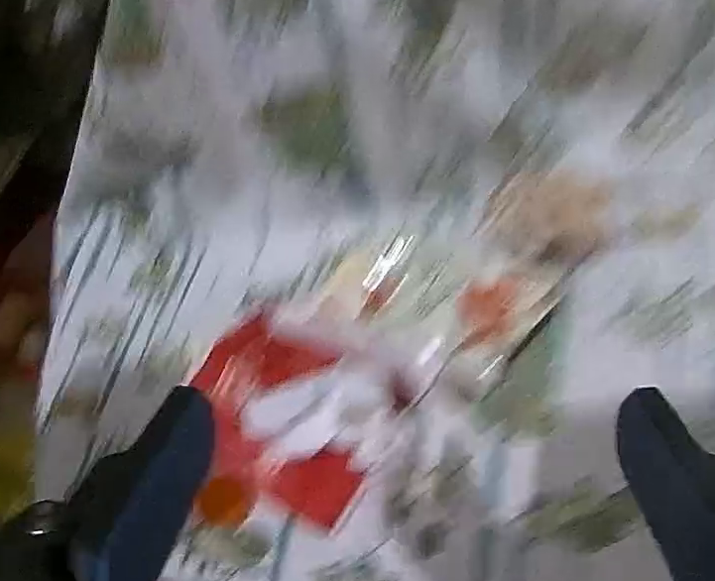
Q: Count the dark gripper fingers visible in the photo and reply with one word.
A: Two
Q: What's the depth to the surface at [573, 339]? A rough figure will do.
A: Roughly 33cm
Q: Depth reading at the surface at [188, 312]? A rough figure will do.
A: Roughly 42cm
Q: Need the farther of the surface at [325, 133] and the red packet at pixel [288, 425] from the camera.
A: The surface at [325, 133]
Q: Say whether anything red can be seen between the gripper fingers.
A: Yes, there is a bright red area between the fingers.
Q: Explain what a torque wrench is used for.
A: It tightens a fastener to a specific torque so that it is neither too loose nor too tight.
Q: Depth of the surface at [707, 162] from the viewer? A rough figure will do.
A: Roughly 34cm
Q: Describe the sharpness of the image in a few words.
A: Heavily motion-blurred
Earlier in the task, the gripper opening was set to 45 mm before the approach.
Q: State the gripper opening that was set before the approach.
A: 45 mm
